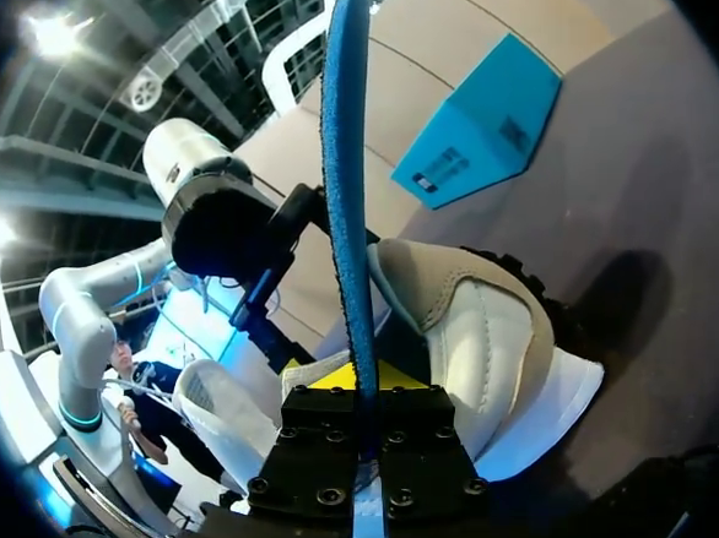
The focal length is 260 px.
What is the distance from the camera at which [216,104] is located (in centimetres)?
386.6

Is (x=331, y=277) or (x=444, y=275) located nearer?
(x=444, y=275)

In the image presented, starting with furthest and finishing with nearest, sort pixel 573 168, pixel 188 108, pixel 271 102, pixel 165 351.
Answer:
1. pixel 271 102
2. pixel 188 108
3. pixel 165 351
4. pixel 573 168

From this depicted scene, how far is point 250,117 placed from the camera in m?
4.545

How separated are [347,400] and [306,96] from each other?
84.55 inches

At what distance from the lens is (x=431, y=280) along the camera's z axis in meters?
0.108

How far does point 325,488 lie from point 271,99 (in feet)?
19.431

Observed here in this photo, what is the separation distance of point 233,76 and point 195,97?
859 mm

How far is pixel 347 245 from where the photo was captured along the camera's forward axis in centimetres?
7.2

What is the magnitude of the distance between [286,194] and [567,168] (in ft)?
5.195

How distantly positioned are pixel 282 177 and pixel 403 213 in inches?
34.32

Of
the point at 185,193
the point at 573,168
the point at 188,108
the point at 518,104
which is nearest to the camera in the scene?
the point at 185,193

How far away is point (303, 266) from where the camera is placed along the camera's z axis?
1759 mm

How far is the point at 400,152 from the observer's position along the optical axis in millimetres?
1782

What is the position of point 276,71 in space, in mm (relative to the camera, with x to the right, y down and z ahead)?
(-1731, -4006, 3927)

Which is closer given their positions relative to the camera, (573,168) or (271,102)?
(573,168)

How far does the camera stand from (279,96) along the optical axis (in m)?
4.318

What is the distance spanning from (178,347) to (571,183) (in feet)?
7.763

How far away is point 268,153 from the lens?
5.117 feet

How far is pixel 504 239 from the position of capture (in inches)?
9.52

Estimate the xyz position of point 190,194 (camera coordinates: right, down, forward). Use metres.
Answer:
(-0.104, -0.045, 0.129)

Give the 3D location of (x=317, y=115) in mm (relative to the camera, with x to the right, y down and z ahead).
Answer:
(-337, -1182, 1728)

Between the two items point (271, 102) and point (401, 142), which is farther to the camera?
point (271, 102)
